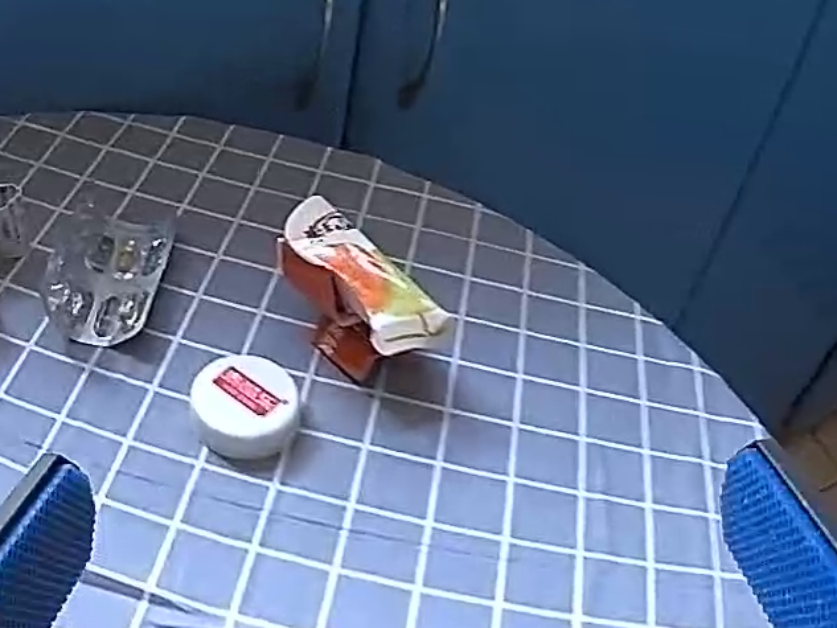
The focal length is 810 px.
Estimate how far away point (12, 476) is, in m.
0.24
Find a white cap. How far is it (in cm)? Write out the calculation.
Location: (242, 399)
Endpoints: (192, 407), (299, 407)
Apparent size = 299 - 192 = 107 px
Actual size: about 3.8 cm
Distance from the camera = focal length * actual size / apparent size = 810 * 3.8 / 107 = 28.8 cm
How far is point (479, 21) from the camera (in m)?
0.47
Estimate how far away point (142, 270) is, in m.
0.33
